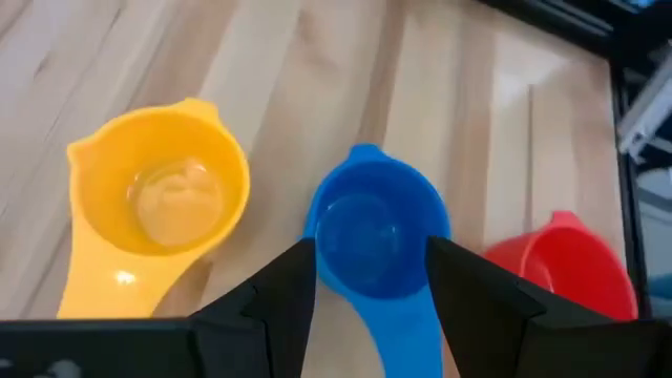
To point the jaws dead-on at the red cup at (x=555, y=267), how much should they move horizontally and vertically in the gripper's own frame in inches? Use a full sentence. To aim the arm at the red cup at (x=555, y=267), jog it 5.5 inches to the right and 2.8 inches down.
how far is the hand from the yellow cup at (x=158, y=205) at the finger tips
In inches, please. Use a full sentence. The yellow cup at (x=158, y=205) sits 5.5 inches from the gripper's fingertips.
How far ahead, along the approach direction, is the blue cup at (x=380, y=231) from the gripper fingers in inches? Use a full sentence. The approach-axis offset between the TCP and the blue cup at (x=380, y=231) is 4.1 inches.
Along the line the hand is pointing, how far ahead of the fingertips does the red cup at (x=555, y=267) lie in inches? Use a full sentence. The axial distance from the jaws to the red cup at (x=555, y=267) is 4.1 inches.
What lateral correction lines the TCP up with the blue cup at (x=380, y=231) in inches? Use a full sentence. The TCP must translate sideways to align with the blue cup at (x=380, y=231), by 0.7 inches to the right.
